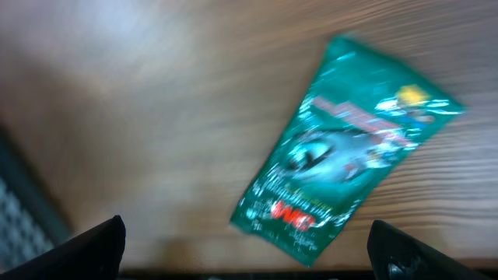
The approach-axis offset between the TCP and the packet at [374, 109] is 17 cm.
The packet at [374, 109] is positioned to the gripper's right.
